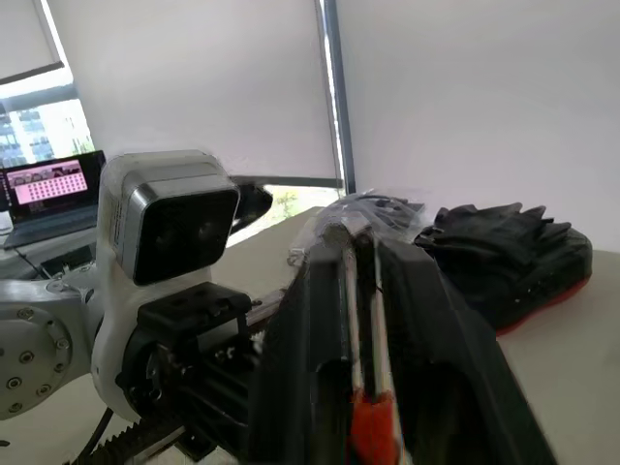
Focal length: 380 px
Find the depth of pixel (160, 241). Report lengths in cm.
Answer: 13.5 centimeters.
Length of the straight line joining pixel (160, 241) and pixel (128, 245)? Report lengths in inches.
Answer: 0.4 inches.
